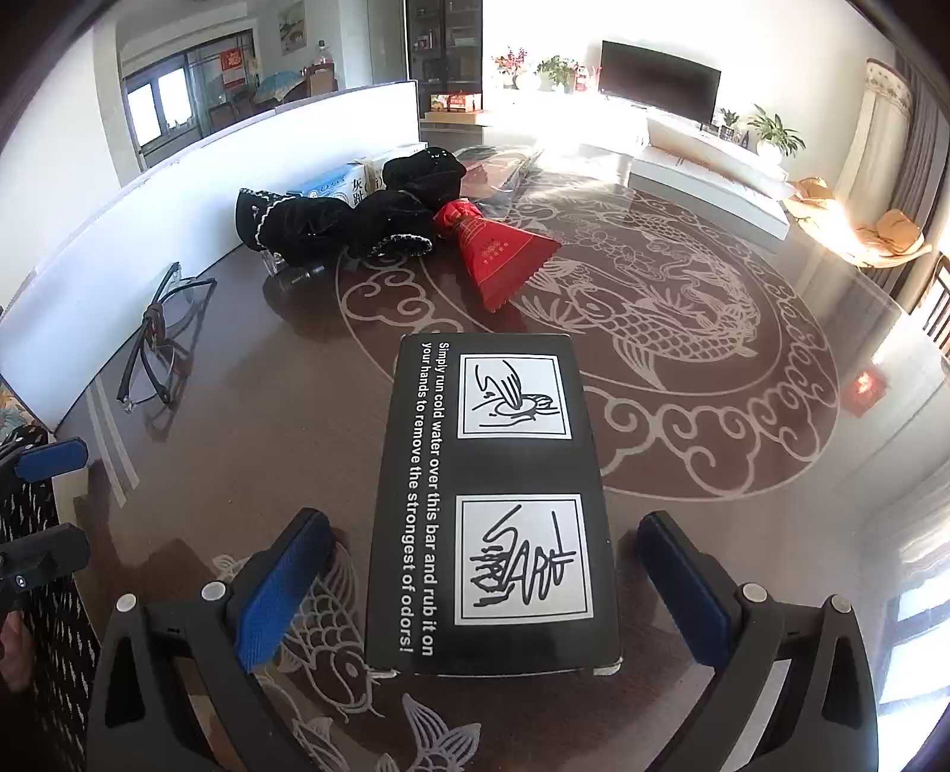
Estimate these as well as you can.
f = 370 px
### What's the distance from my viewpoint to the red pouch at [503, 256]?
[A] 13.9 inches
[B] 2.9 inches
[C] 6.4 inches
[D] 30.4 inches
[C]

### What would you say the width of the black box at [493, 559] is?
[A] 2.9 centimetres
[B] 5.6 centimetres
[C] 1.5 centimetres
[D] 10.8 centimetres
[B]

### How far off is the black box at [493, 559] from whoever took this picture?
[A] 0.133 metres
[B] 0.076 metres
[B]

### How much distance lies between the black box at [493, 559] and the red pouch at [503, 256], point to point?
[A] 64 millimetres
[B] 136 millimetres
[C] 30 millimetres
[B]

